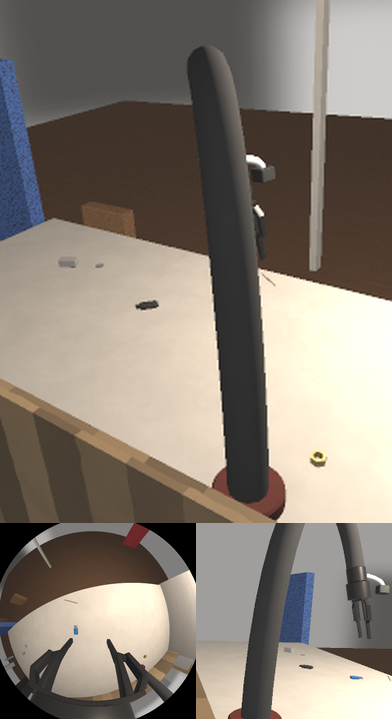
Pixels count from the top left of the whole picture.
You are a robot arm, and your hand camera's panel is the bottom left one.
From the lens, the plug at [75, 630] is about 23.9 centimeters away.
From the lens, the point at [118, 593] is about 27.2 centimeters away.
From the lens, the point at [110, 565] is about 95.3 centimeters away.
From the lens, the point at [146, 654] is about 30.0 centimeters away.
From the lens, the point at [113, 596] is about 26.9 centimeters away.
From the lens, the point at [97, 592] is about 25.9 centimeters away.
